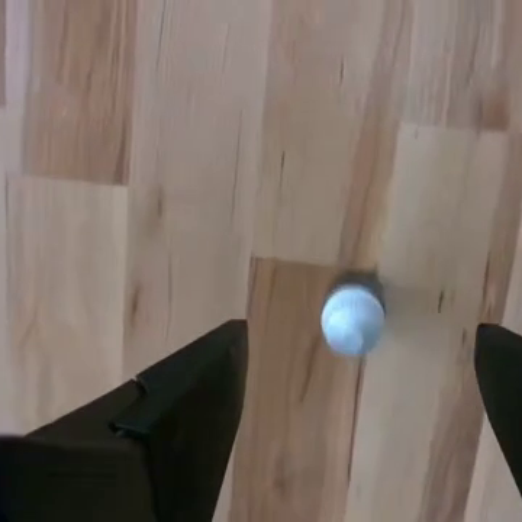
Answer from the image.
Please report the distance between the lens and the white cap seen at [351, 312]. [m]

0.13

Is the white cap seen at [351, 312]'s width bigger than 0.04m? True or false?

false

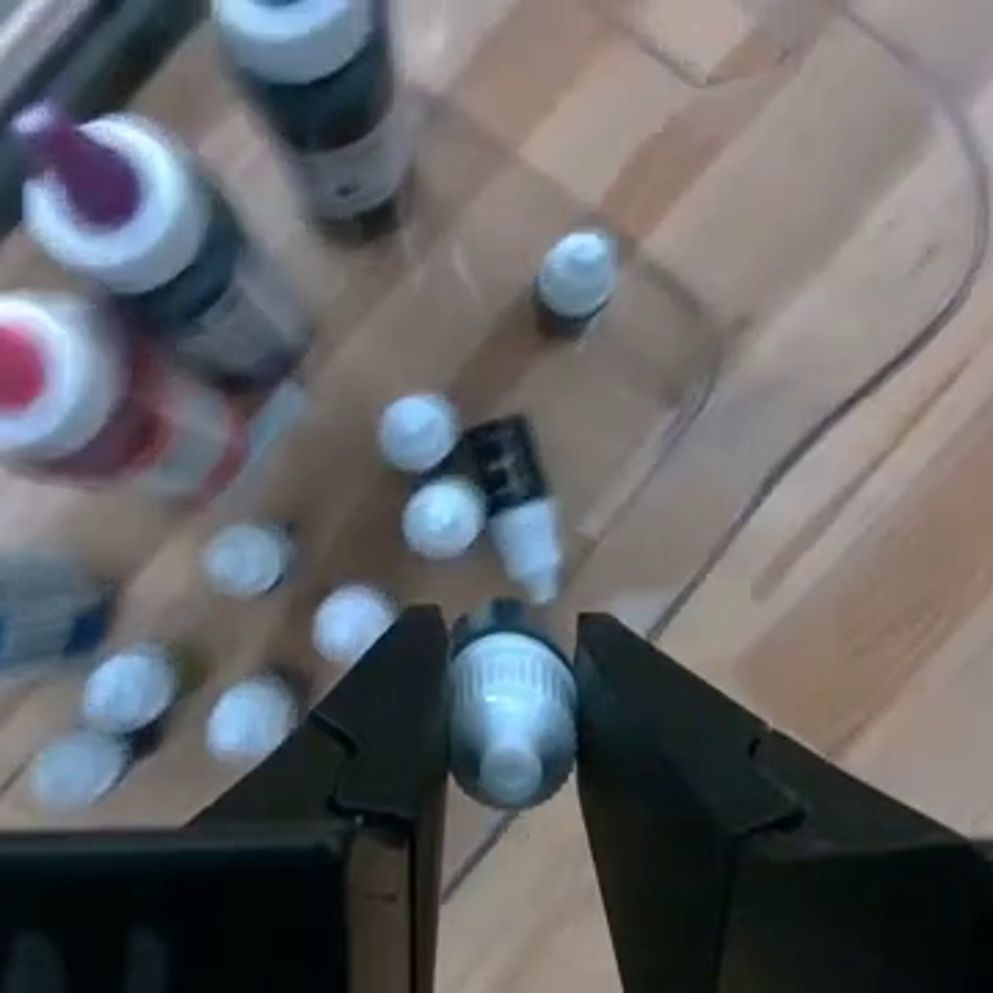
Please report the distance between the lens and the small white-capped bottle seen at [359, 610]. [m]

0.21

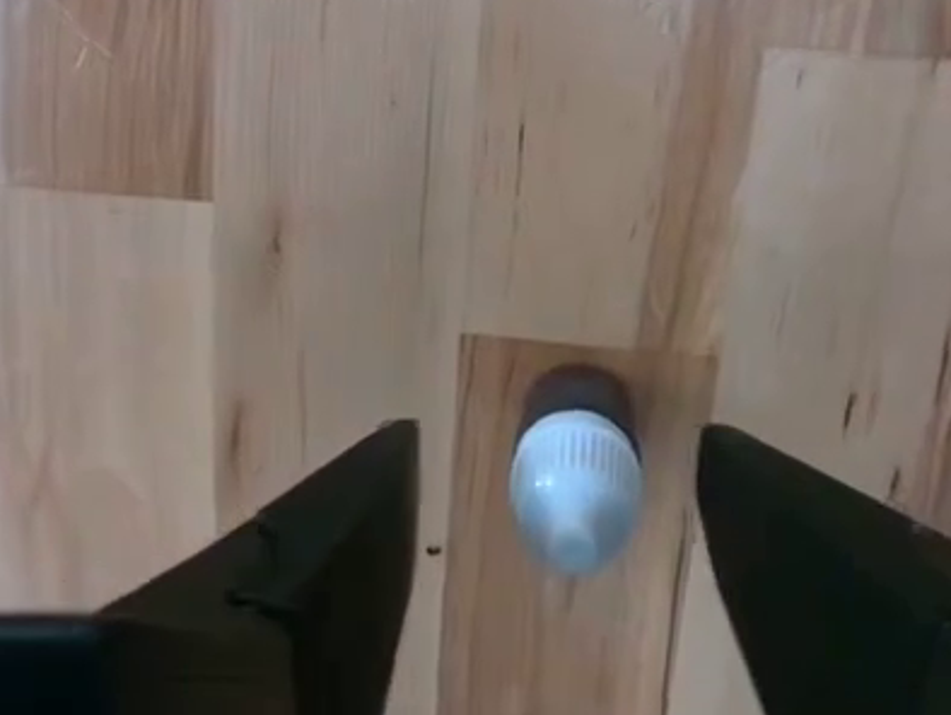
Please report the distance between the lens and the white cap seen at [575, 481]. [m]

0.10

